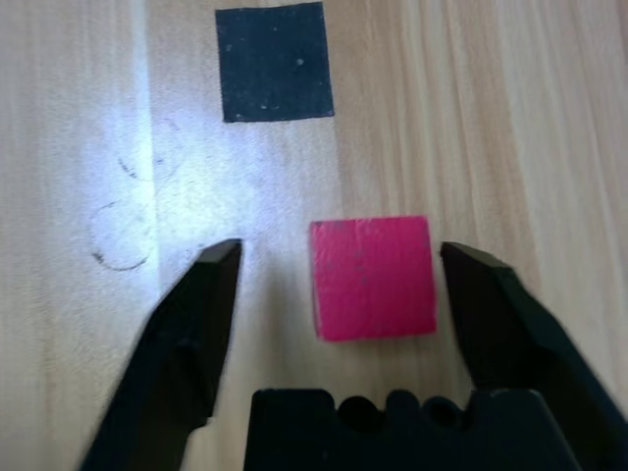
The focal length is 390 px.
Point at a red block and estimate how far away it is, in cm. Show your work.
Location: (374, 275)
Edge pixels: (370, 219), (377, 338)
Span in the image = √((377 - 370)² + (338 - 219)²) = 119 px
Actual span ≈ 3.8 cm
Distance = focal length · actual span / span in the image = 390 · 3.8 / 119 = 12.5 cm
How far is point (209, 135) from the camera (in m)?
0.170
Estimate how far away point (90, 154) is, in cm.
16.7
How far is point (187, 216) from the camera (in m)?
0.165
